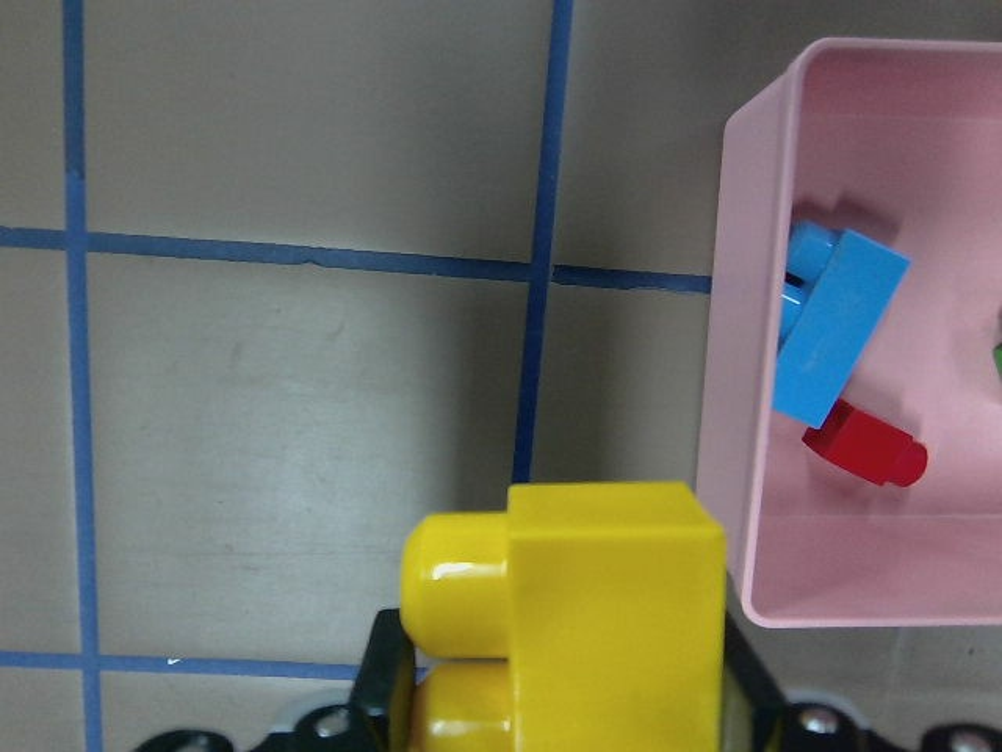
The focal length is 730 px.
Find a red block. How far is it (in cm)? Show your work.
Pixel: (854, 439)
Edges: (824, 425), (920, 474)
Size in the image = √((920 - 824)² + (474 - 425)²) = 108 px
Actual size ≈ 6.0 cm
Distance from the camera = focal length · actual size / size in the image = 730 · 6.0 / 108 = 40.6 cm
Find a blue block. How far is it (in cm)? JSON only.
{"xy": [843, 278], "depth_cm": 36.2}
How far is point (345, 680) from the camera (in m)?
0.430
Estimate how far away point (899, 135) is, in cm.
38.0
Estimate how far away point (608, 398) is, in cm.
40.3
